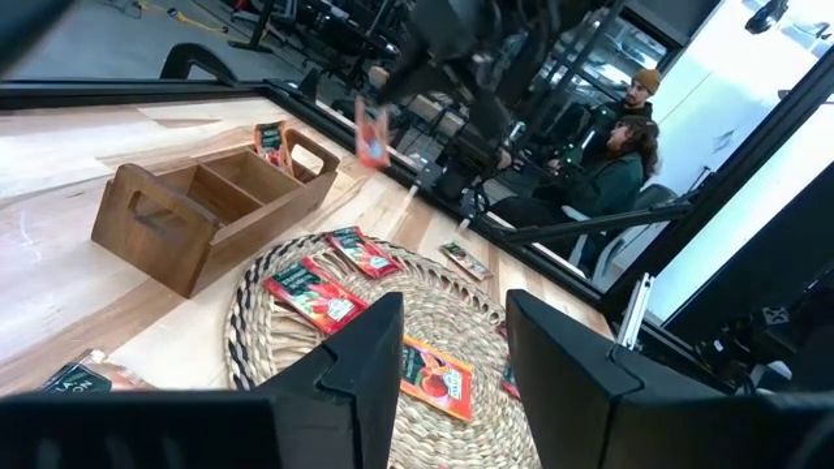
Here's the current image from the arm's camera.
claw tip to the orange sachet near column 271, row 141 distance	16.0in
